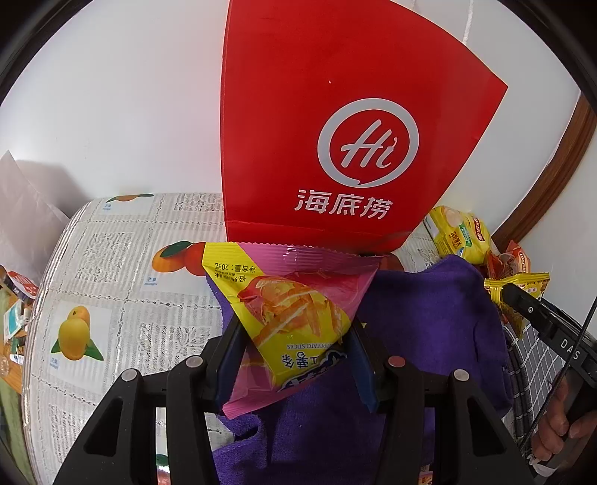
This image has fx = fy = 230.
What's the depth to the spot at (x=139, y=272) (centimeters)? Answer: That's 21.8 centimeters.
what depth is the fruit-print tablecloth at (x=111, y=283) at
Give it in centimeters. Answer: It's roughly 20.0 centimeters from the lens.
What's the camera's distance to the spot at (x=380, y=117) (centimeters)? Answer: 13.1 centimeters or so.
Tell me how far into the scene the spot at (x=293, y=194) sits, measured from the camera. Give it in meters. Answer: The spot at (x=293, y=194) sits about 0.193 meters away.
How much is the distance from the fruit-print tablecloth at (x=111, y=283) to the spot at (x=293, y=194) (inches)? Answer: It's about 8.8 inches.
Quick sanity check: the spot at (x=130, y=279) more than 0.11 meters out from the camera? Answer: Yep.
